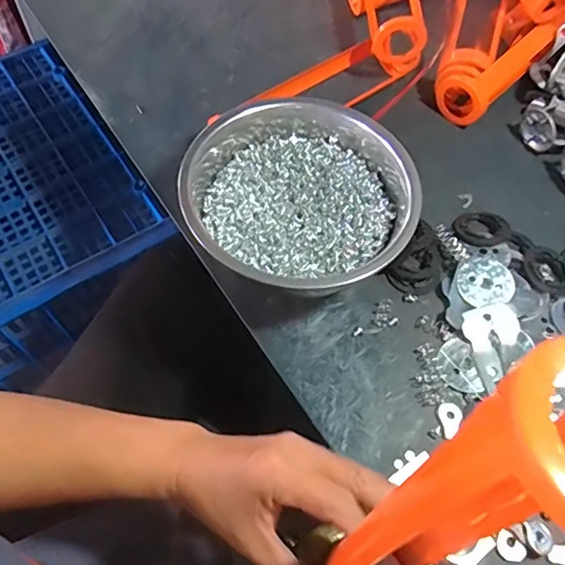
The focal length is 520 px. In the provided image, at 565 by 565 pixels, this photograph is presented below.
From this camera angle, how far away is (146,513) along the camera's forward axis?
52.2 centimetres

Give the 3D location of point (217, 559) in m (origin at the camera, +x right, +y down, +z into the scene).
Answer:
(-0.069, 0.294, 0.549)

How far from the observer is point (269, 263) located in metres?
0.40

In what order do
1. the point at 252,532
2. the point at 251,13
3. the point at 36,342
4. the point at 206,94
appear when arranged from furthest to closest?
the point at 36,342, the point at 251,13, the point at 206,94, the point at 252,532

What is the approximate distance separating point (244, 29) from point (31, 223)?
0.38 m

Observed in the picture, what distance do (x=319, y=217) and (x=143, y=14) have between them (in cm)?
35.9

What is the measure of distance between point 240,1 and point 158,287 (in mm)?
374

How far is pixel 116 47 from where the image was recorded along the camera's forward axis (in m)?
0.58

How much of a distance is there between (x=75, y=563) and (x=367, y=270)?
1.076 feet

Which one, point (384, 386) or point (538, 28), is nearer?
point (384, 386)

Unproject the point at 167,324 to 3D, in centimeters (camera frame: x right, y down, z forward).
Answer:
(-11.4, 4.2, 51.3)

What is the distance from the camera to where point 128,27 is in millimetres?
594

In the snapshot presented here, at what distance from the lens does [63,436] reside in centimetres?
32.6

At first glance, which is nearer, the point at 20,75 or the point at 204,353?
the point at 204,353

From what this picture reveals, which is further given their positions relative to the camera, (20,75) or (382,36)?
(20,75)

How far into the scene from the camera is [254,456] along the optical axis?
30.6cm

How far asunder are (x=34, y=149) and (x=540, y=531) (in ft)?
2.52

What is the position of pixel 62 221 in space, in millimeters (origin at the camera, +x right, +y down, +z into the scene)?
(-302, -83, 709)

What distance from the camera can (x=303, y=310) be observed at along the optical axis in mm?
432

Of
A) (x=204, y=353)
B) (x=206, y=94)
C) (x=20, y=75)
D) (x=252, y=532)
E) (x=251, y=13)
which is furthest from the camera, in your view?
(x=20, y=75)

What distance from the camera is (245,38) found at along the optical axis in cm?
60.3

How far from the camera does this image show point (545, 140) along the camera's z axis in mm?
519

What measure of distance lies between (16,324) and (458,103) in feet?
2.00
